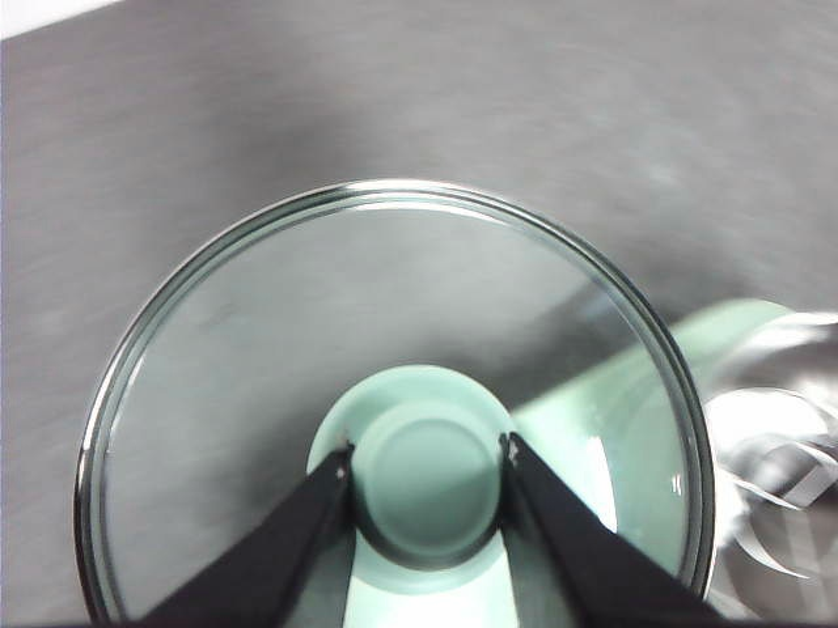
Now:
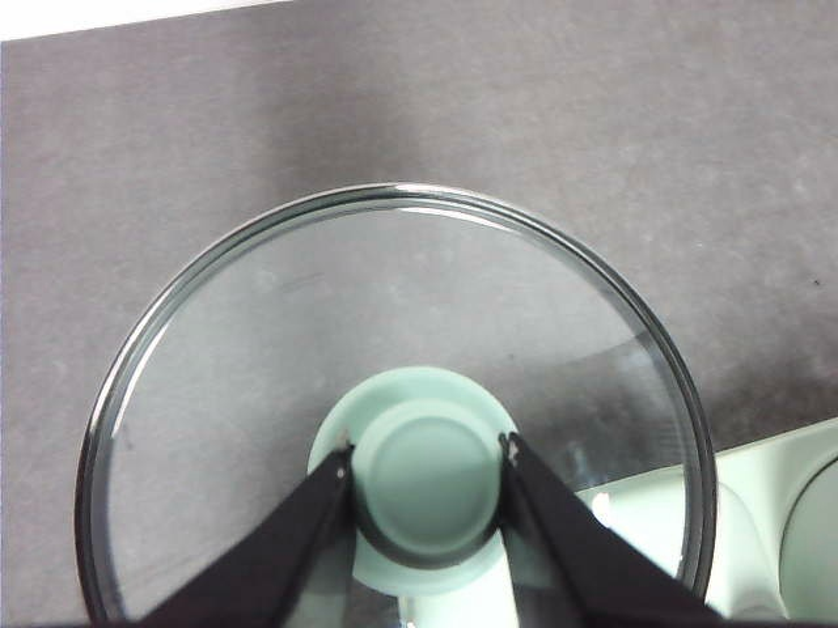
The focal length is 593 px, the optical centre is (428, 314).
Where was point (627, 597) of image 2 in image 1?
on the gripper
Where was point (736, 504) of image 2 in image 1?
hidden
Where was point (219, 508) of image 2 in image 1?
[45, 571]
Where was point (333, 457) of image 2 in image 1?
on the gripper
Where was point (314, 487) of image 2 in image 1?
on the gripper
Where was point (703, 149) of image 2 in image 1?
[499, 100]
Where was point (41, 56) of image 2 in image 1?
out of view
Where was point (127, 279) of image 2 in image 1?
out of view
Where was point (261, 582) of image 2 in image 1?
on the gripper
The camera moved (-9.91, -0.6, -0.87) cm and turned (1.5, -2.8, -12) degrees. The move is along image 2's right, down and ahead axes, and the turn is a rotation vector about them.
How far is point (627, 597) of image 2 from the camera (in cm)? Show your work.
Same point in image 1: it moves with the camera, so can't triangulate
Depth: about 6.9 cm
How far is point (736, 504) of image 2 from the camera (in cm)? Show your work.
Same point in image 1: hidden, so can't triangulate
Depth: about 28.1 cm
